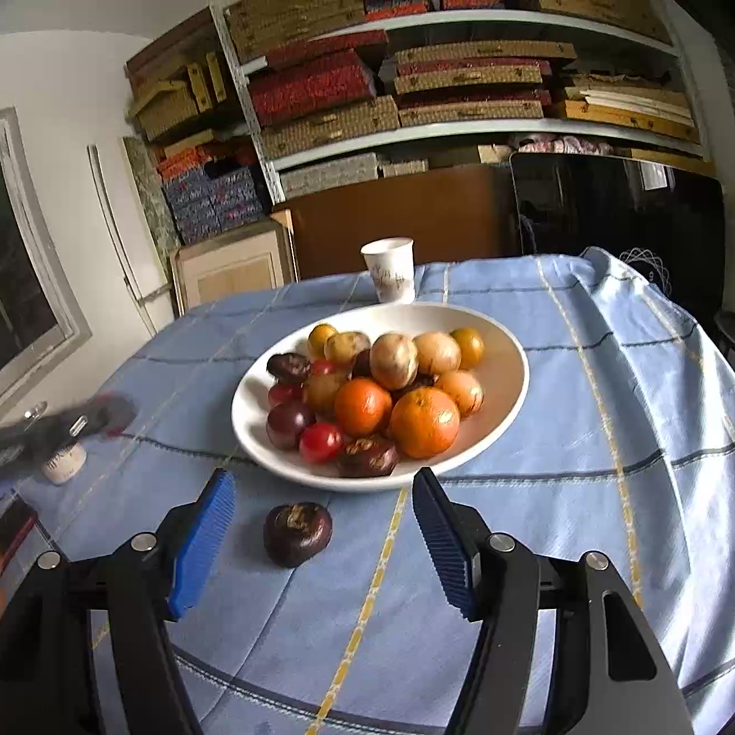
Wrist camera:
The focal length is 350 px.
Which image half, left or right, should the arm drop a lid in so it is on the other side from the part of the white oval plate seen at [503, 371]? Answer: left
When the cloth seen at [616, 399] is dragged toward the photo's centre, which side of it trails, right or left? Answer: right
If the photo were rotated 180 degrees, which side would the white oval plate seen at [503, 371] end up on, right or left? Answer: left
